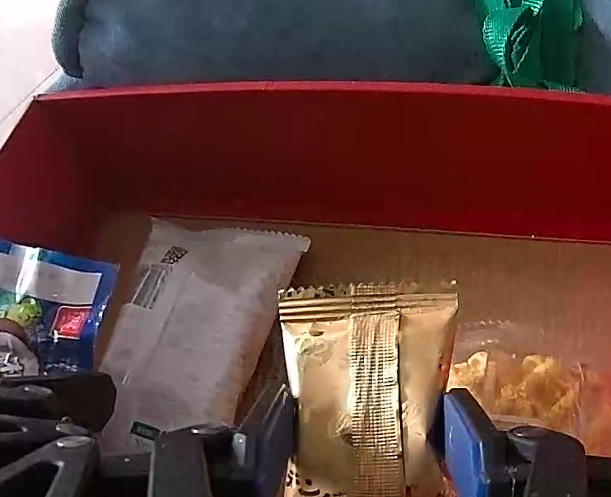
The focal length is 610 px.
Q: depth of the point at x=359, y=345
Use cm.
A: 14.0
Q: Checking: how far is the point at x=400, y=269 from the point at x=464, y=353? Use cm.
A: 6.0
Q: quick q: the point at x=259, y=156 under 10 centimeters from the cam?
A: no
Q: Is the point at x=464, y=353 located more distant from the camera compared to the point at x=400, y=269?
A: no
Q: How far are the point at x=267, y=86 and the point at x=364, y=184 from each other? Use cm.
A: 5.6
Q: How far back from the lens is the point at x=364, y=184? Use cm.
A: 24.5
Q: In this picture, how far from the camera is the point at x=267, y=86? Use cm.
A: 22.1
Q: please estimate depth for the point at x=489, y=122
Use cm.
A: 20.7
